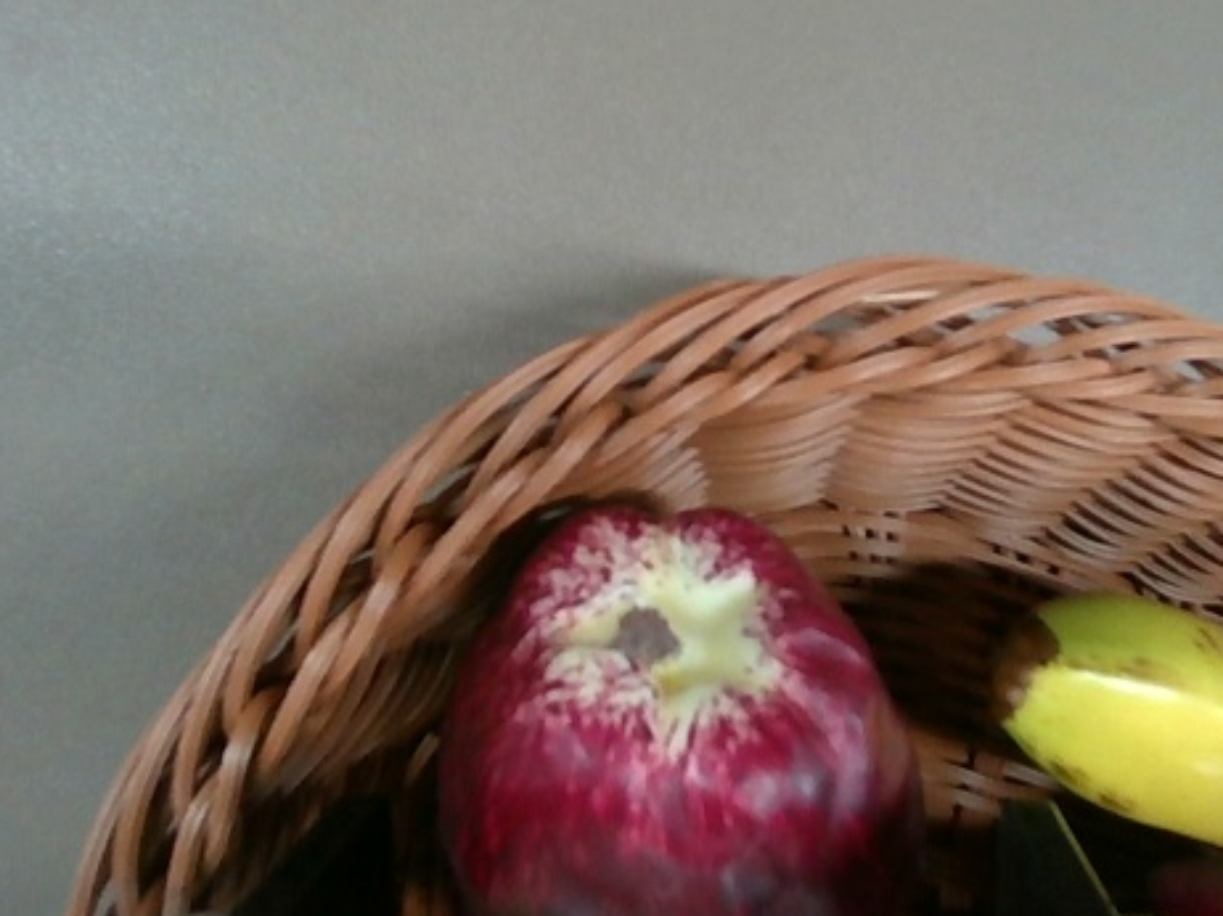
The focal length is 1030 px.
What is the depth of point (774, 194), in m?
0.20
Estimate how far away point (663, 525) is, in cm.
12.6
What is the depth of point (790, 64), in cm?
19.6
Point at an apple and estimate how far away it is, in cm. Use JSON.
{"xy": [684, 795], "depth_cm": 11.3}
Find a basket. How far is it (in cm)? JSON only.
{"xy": [967, 438], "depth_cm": 15.5}
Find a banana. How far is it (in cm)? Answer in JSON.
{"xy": [1179, 721], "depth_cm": 15.1}
